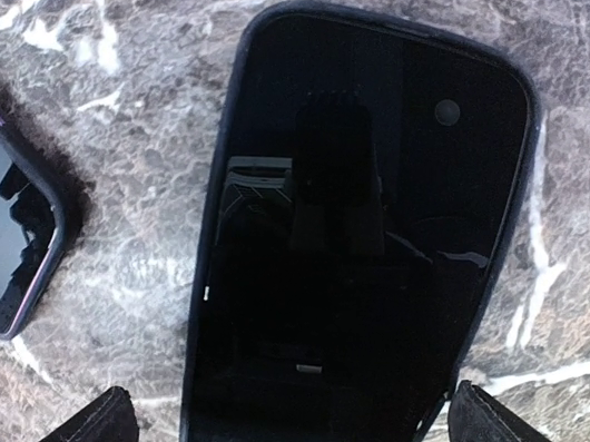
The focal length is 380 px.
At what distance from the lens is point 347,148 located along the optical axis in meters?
0.093

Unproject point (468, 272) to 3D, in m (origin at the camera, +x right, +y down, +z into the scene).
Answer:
(0.048, 0.014, 0.098)

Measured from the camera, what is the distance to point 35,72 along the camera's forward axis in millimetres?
97

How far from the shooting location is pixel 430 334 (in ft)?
0.339

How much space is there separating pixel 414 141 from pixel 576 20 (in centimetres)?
6.4

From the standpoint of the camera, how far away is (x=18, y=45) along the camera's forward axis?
9.5cm

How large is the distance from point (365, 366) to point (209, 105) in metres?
0.087

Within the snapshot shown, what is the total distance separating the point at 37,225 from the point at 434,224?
0.115 m

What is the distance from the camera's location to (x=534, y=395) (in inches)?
4.23

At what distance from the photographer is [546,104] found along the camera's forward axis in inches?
3.38

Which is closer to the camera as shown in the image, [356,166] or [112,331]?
[356,166]

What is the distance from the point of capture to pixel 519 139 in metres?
0.088

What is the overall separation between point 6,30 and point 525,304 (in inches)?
7.60

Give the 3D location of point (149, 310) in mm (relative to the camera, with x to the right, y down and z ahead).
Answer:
(-46, 28, 112)

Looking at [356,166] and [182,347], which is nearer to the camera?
[356,166]

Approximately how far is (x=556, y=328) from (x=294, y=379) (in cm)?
8.7

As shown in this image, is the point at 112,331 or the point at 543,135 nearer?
the point at 543,135

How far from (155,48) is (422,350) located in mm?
115

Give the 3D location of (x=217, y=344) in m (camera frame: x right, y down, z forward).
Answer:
(-0.024, 0.038, 0.111)

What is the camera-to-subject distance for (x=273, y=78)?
0.090m

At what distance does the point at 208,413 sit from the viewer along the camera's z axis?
118 mm
